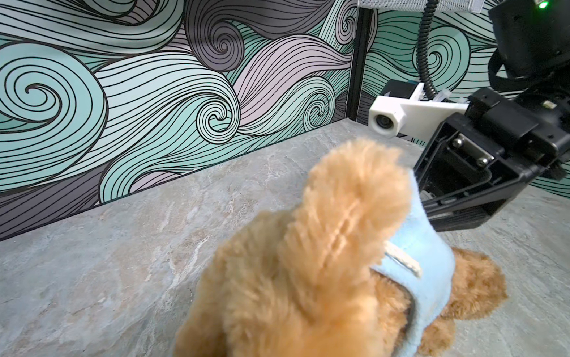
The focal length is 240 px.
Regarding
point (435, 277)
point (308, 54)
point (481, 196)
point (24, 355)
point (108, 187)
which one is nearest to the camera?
point (435, 277)

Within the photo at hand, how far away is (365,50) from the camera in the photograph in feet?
2.576

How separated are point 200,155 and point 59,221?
0.281 meters

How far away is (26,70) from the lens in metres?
0.381

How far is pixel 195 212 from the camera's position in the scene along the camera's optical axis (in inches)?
17.40

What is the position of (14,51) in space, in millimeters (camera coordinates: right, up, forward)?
(-394, 172, 368)

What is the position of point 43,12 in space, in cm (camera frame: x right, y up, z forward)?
(-35.5, 22.8, 37.3)

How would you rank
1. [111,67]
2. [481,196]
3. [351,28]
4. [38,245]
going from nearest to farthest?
1. [481,196]
2. [38,245]
3. [111,67]
4. [351,28]

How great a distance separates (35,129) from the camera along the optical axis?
40.6 cm

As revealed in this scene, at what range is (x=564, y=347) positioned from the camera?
0.251m

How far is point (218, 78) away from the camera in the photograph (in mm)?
567

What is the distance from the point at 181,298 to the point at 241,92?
0.461 meters

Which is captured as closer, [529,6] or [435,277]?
[435,277]

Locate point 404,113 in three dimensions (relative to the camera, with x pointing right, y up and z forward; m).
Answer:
(0.117, 0.058, 0.239)

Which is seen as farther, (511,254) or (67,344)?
(511,254)

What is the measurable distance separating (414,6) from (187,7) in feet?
1.646

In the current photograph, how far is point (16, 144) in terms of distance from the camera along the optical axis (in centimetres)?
39.8

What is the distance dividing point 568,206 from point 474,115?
1.545 ft

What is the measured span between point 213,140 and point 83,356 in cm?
44.3

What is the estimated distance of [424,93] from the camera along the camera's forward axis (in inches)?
9.54

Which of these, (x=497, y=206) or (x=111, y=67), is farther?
(x=111, y=67)

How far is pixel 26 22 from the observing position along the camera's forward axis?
1.203 feet

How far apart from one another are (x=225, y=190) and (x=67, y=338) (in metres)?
0.297
